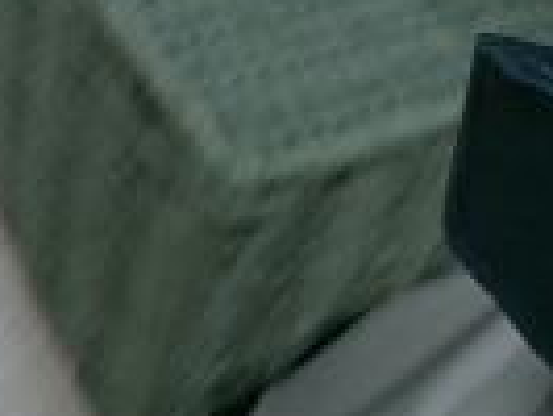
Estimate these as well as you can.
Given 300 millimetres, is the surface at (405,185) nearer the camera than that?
yep
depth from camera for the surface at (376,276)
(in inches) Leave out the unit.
8.9
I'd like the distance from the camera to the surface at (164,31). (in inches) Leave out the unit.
13.4
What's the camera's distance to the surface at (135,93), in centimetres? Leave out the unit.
17.4
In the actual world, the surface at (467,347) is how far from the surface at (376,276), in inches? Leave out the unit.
1.8
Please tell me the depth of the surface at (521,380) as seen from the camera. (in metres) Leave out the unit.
0.267
